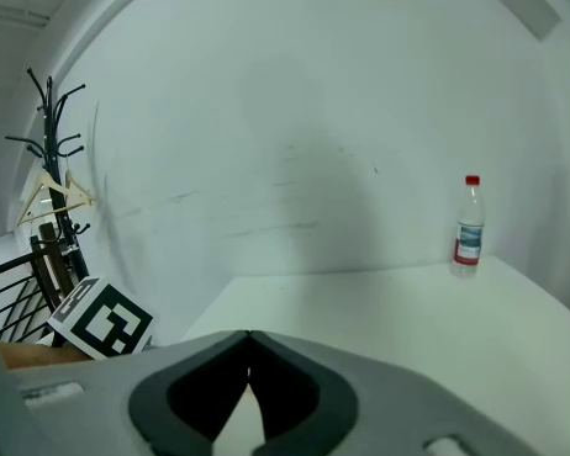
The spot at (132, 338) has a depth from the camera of 10 centimetres.
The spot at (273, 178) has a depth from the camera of 50 centimetres.
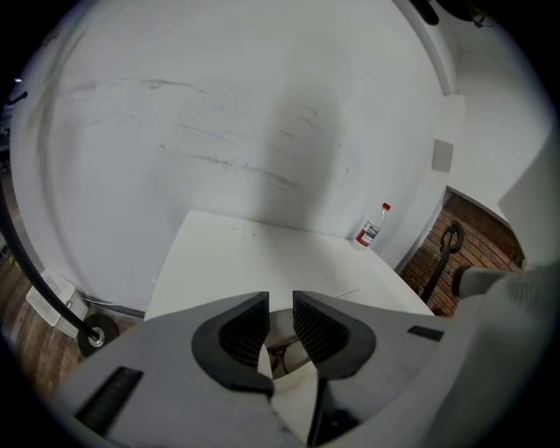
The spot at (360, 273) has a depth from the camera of 37 centimetres.
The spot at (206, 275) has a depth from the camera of 19 centimetres.
